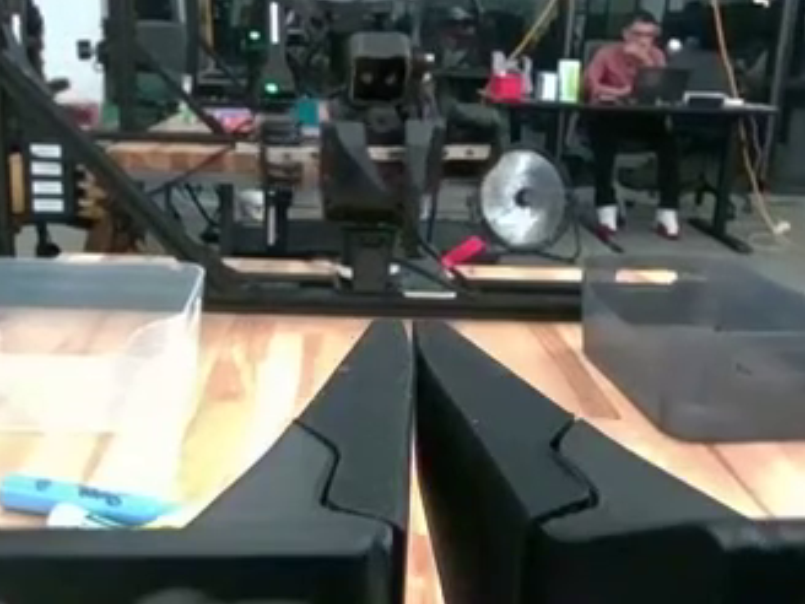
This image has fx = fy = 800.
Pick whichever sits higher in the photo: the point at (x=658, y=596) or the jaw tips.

the jaw tips

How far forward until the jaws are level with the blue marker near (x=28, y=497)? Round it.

26 cm

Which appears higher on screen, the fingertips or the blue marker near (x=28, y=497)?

the fingertips

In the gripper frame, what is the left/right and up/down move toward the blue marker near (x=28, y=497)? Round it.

left by 19 cm; down by 23 cm

